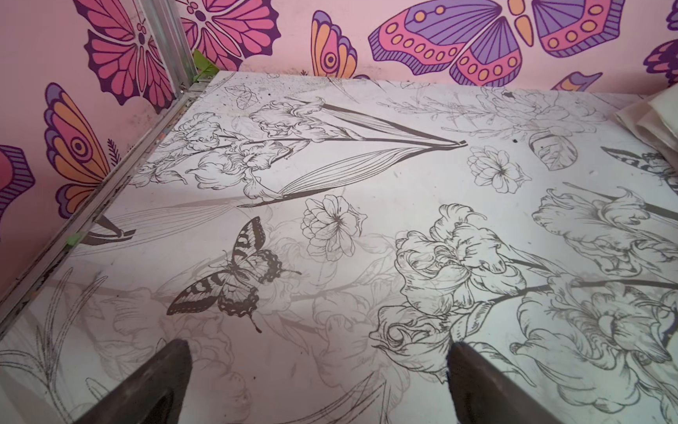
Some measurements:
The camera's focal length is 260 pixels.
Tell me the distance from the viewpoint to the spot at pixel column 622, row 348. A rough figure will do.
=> The spot at pixel column 622, row 348 sits about 7in away.
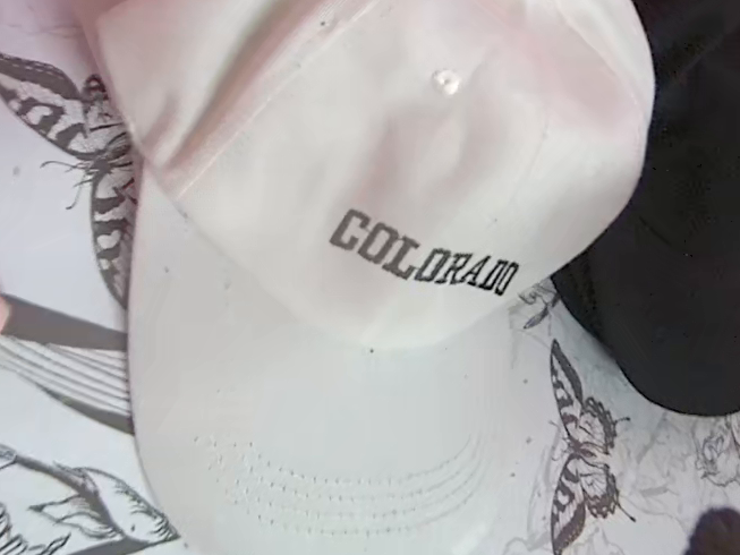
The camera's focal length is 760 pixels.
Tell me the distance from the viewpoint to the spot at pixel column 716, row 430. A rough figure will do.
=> The spot at pixel column 716, row 430 sits about 19in away.
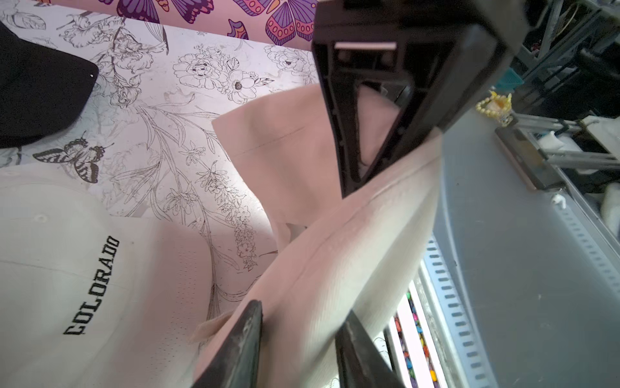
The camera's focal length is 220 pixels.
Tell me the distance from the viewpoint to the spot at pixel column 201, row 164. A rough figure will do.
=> The spot at pixel column 201, row 164 sits about 13in away.
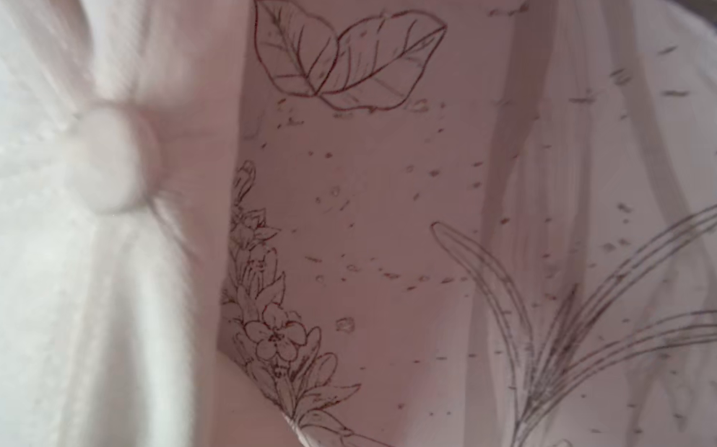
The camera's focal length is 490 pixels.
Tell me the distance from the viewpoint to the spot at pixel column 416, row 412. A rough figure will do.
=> The spot at pixel column 416, row 412 sits about 7in away.
